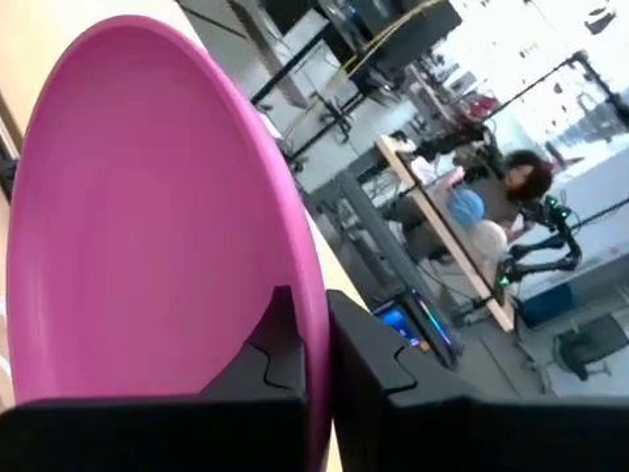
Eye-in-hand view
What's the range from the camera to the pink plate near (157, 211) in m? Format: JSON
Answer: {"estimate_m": 0.15}
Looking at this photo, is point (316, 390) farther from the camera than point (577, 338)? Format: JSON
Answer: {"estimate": false}
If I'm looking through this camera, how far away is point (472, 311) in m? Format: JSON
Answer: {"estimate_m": 2.44}
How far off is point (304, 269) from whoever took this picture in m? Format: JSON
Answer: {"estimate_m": 0.08}
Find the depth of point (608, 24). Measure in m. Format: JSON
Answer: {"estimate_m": 4.47}
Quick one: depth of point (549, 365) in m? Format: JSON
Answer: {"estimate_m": 5.11}
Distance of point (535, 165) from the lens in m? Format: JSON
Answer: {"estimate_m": 2.93}
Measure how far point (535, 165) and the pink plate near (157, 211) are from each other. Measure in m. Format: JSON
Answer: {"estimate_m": 3.20}
